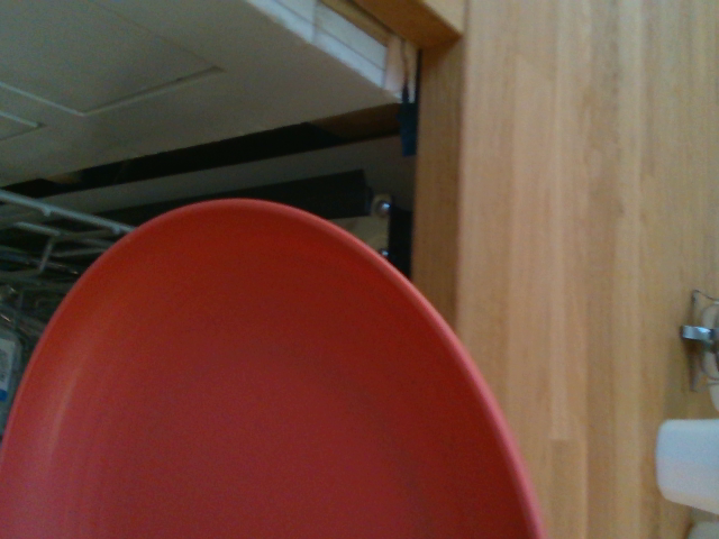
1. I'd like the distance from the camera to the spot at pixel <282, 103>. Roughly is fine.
approximately 35 cm
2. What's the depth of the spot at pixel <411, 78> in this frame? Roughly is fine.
approximately 34 cm
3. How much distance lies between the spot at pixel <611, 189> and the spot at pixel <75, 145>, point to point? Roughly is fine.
approximately 36 cm
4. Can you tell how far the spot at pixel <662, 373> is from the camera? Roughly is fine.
approximately 54 cm
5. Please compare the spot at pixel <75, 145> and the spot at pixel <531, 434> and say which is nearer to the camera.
the spot at pixel <531, 434>
